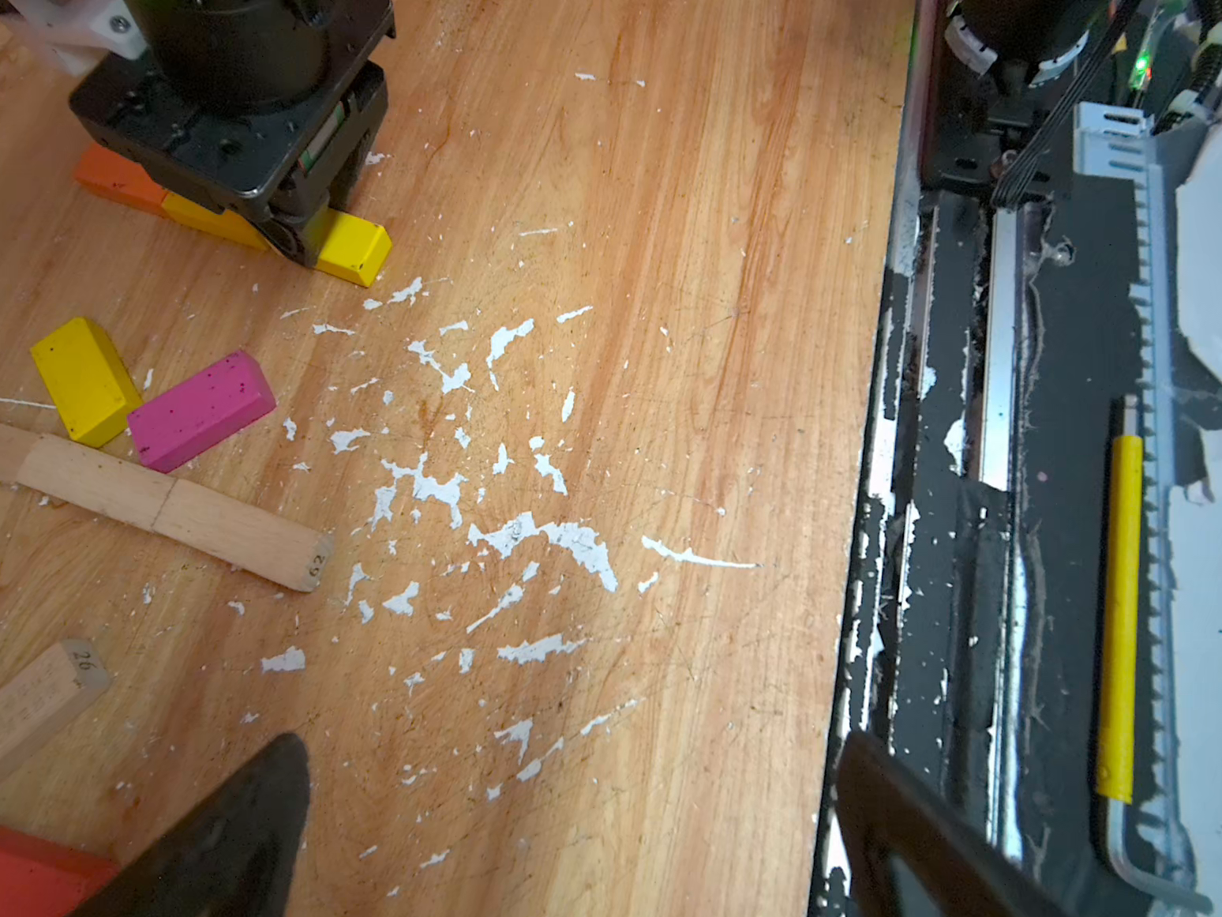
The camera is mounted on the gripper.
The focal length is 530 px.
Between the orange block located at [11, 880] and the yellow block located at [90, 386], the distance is 193 mm.
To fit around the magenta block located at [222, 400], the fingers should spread 32 mm.
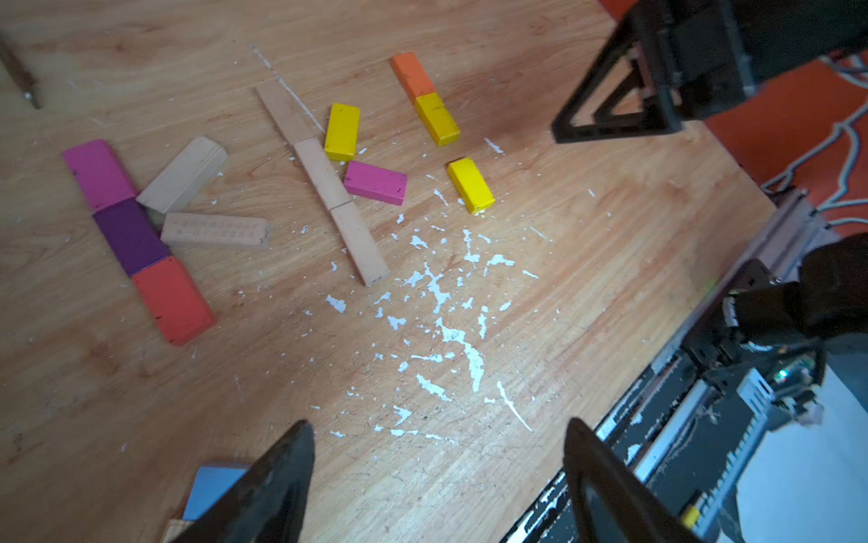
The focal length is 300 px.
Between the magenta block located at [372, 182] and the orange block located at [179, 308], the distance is 186 mm.
